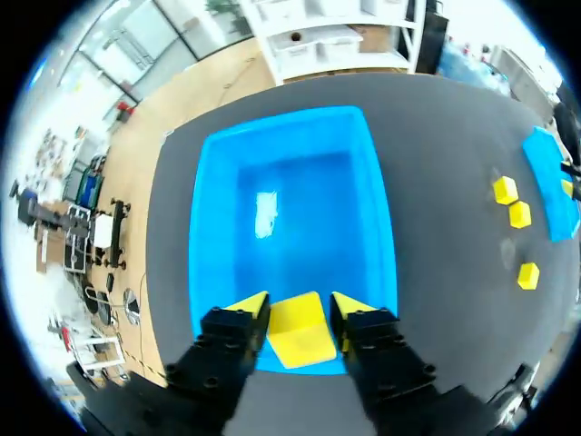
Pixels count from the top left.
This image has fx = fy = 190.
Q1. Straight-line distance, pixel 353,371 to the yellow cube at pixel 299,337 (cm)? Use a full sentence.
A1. The distance of pixel 353,371 from the yellow cube at pixel 299,337 is about 5.3 centimetres.

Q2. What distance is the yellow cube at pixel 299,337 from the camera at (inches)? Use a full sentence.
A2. Relative to the camera, the yellow cube at pixel 299,337 sits at a depth of 4.1 inches.

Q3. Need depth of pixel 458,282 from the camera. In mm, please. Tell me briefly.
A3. The camera is separated from pixel 458,282 by 158 millimetres.

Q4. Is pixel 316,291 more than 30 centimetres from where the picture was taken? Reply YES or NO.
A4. NO.

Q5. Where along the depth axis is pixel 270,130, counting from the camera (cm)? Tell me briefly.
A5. Pixel 270,130 is at a depth of 17.7 centimetres.

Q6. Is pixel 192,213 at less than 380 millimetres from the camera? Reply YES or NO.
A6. YES.

